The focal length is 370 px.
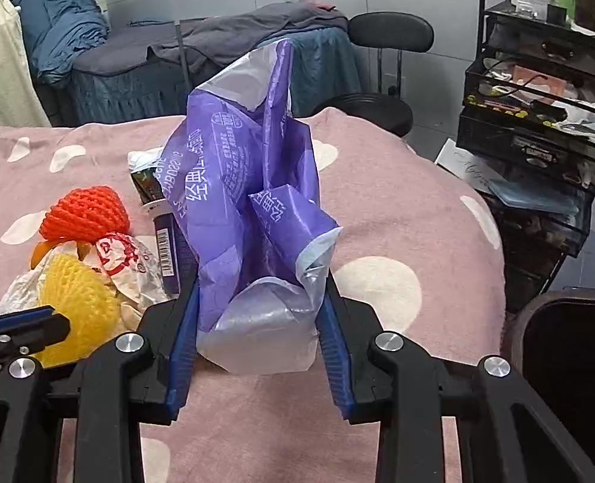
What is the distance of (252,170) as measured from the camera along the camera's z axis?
133mm

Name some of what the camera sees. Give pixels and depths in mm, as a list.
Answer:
- draped treatment bed [234,34]: 874 mm
- purple plastic bag [246,204]: 125 mm

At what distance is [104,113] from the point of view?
53.82 inches

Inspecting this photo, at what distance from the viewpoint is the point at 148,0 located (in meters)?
1.885

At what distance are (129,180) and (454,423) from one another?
384 mm

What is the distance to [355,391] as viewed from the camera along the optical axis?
0.236 feet

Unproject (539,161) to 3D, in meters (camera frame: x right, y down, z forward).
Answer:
(0.419, -0.117, 0.519)

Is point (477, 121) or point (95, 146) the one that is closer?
point (95, 146)

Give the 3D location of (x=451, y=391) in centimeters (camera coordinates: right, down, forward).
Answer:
(3.4, 3.4, 7.2)

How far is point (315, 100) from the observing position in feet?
3.575

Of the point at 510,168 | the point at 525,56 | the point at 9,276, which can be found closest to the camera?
the point at 9,276

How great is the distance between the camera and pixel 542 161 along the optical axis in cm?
51.5

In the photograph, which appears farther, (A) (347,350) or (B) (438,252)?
(B) (438,252)

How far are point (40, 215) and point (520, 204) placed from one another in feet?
2.544

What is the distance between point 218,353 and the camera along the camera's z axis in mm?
111

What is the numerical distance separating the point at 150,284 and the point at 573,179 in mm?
658

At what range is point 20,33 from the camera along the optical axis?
1.078 meters

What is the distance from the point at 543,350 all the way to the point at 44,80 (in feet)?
6.955
